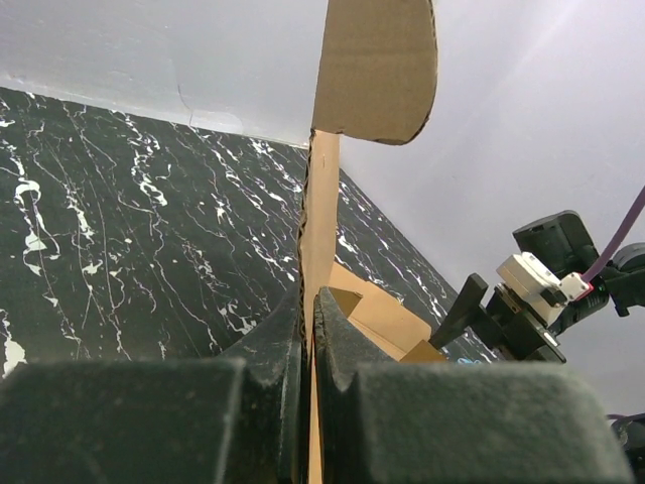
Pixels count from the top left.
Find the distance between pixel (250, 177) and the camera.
64.1cm.

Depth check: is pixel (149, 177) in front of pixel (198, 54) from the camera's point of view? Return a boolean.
True

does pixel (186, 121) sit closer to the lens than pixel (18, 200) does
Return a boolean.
False

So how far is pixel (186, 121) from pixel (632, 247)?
64.2cm.

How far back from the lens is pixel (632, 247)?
43.0cm.

